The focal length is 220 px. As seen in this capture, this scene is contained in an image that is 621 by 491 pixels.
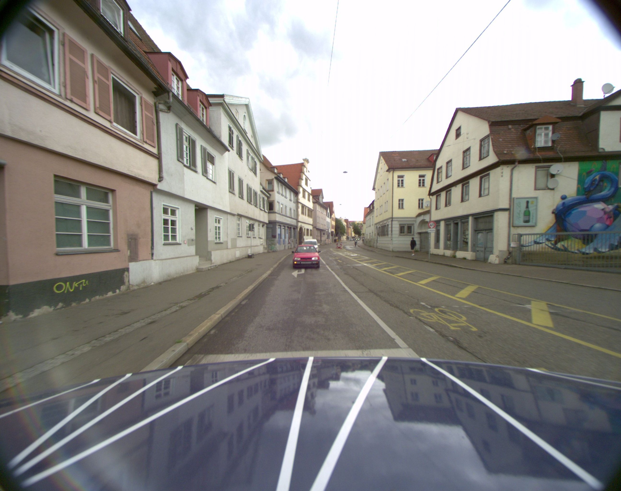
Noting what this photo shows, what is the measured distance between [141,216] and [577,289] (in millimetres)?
16274

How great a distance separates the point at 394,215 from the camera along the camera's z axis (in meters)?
28.9

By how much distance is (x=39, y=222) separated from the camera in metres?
4.69

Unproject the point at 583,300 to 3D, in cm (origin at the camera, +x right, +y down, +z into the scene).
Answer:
(808, 156, 647)

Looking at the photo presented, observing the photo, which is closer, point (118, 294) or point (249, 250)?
point (118, 294)

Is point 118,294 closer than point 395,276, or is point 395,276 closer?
point 118,294

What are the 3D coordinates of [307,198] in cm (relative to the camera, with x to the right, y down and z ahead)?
(-80, -963, 4288)

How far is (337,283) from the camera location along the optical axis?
31.5 feet

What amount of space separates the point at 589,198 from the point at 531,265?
18.6 ft

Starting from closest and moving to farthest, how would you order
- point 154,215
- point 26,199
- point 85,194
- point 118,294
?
point 26,199 < point 85,194 < point 118,294 < point 154,215

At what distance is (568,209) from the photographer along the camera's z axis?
13.7 m

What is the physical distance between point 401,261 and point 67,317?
782 inches

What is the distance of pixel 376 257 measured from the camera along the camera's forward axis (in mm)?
23706

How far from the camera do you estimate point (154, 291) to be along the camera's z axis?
7.62 meters

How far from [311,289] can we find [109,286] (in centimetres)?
630

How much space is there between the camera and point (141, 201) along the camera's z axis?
7.52 metres

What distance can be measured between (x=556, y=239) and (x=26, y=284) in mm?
23392

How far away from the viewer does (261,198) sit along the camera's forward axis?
24.5 meters

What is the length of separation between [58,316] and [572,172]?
80.4 ft

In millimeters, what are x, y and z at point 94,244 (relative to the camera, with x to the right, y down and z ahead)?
(-6053, -97, 6070)

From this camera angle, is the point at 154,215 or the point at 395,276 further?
the point at 395,276

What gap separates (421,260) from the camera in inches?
757

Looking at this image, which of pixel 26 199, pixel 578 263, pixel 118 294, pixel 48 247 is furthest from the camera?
pixel 578 263
